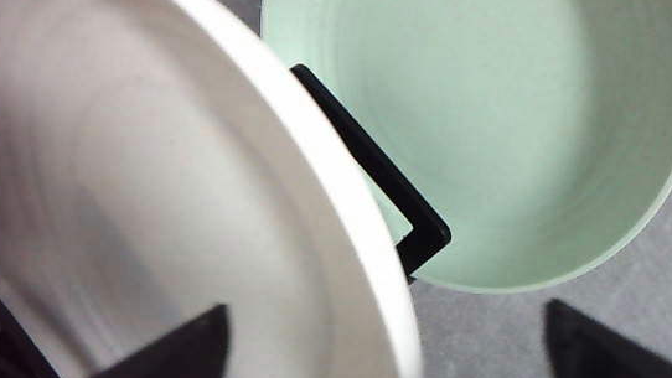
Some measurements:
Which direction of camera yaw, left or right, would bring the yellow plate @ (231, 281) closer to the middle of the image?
left
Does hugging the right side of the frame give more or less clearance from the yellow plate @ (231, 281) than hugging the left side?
more
